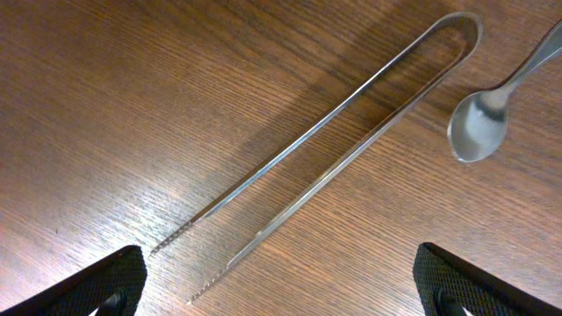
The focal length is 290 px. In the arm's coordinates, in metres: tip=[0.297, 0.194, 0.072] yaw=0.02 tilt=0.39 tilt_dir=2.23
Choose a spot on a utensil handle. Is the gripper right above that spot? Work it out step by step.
Utensil handle: pixel (549, 48)
Where the gripper would land: (312, 195)
Offset right in the picture ≈ 0.112 m
Offset up in the picture ≈ 0.081 m
Picture right, in the arm's axes = (cos(yaw), sin(yaw)) = (cos(0.02), sin(0.02)) = (1.000, 0.020)
Picture up, in the arm's axes = (-sin(yaw), cos(yaw)) = (-0.020, 1.000)
Move = offset right × picture right + offset up × picture up = 0.112 × (1.000, 0.020) + 0.081 × (-0.020, 1.000) = (0.110, 0.083) m
Goal = tip + move = (0.297, 0.194) + (0.110, 0.083) = (0.407, 0.277) m
Length of the move = √(0.110² + 0.083²) = 0.138 m
Lined up (within 0.02 m)? 0.138 ≥ 0.02, so no
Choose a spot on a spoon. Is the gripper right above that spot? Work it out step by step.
Spoon: pixel (477, 130)
Where the gripper would land: (312, 195)
Offset right in the picture ≈ 0.086 m
Offset up in the picture ≈ 0.041 m
Picture right, in the arm's axes = (cos(yaw), sin(yaw)) = (cos(0.02), sin(0.02)) = (1.000, 0.020)
Picture up, in the arm's axes = (-sin(yaw), cos(yaw)) = (-0.020, 1.000)
Move = offset right × picture right + offset up × picture up = 0.086 × (1.000, 0.020) + 0.041 × (-0.020, 1.000) = (0.085, 0.043) m
Goal = tip + move = (0.297, 0.194) + (0.085, 0.043) = (0.382, 0.237) m
Length of the move = √(0.085² + 0.043²) = 0.095 m
Lined up (within 0.02 m)? 0.095 ≥ 0.02, so no
